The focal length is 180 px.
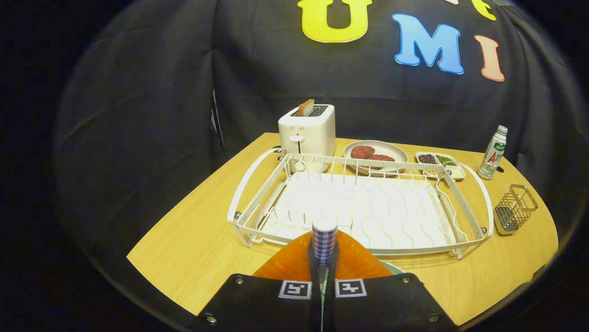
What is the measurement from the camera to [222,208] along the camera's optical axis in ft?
1.257

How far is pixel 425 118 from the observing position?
0.617 m

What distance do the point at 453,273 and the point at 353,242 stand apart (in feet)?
0.832

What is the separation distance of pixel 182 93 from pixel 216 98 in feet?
0.694

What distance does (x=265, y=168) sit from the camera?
1.702 feet

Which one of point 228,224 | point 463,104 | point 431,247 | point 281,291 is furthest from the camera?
point 463,104

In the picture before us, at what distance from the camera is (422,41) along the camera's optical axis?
44.6 cm

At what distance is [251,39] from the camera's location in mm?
609

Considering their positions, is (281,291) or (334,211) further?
(334,211)

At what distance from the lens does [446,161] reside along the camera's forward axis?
443 millimetres

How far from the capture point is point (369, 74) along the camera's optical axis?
599 mm

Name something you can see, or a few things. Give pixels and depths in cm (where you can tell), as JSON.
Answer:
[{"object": "toaster", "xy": [307, 129], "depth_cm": 40.7}, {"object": "blue-and-white checked spoon handle", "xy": [324, 238], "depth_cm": 9.6}, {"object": "bottle", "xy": [492, 153]}, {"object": "dish rack", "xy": [359, 211], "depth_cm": 33.5}, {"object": "orange plate", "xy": [348, 262], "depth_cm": 9.2}, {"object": "wire basket", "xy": [514, 209]}]

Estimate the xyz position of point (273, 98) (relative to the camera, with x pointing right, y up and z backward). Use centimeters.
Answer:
(-9.9, 32.9, -74.3)

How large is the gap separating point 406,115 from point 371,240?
63.5cm

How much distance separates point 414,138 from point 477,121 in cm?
37.9

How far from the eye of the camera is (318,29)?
21.48 inches

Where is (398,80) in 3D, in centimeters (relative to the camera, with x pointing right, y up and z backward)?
(40.2, 39.7, -57.7)

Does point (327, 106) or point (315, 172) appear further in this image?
point (327, 106)
